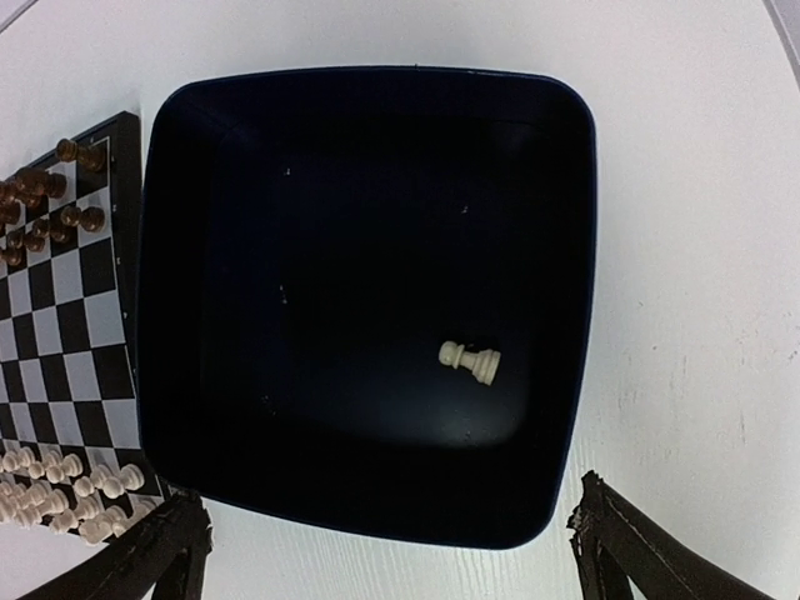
To drag the board at (68, 396) toward the middle of the image, which side of it do you hold, right or left? Format: JSON
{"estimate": "right"}
If the camera rolled a half turn around its lens axis, which side of the image would the board at (68, 396) be on, left or right? Format: JSON
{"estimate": "right"}
